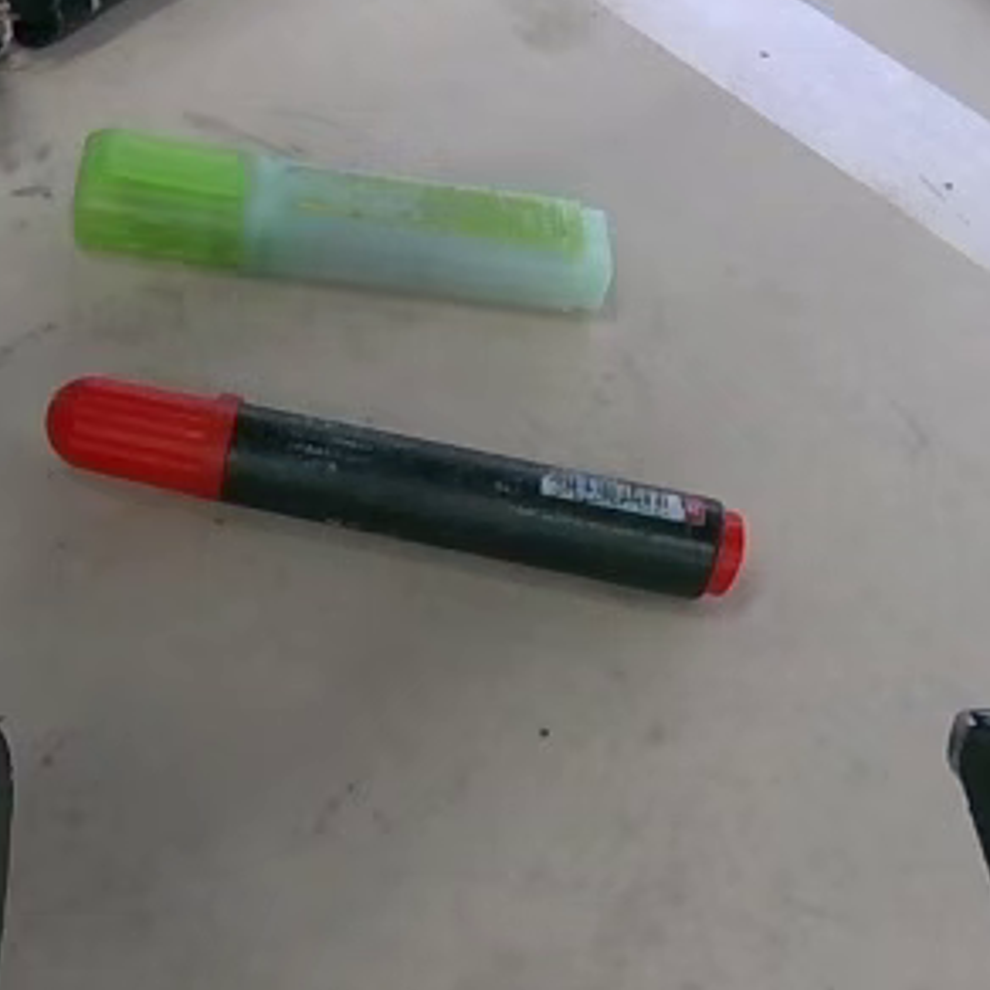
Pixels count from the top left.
Q: Longest visible extent of the green highlighter near (154, 194)? I need it in cm. Return JSON.
A: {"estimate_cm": 9.7}
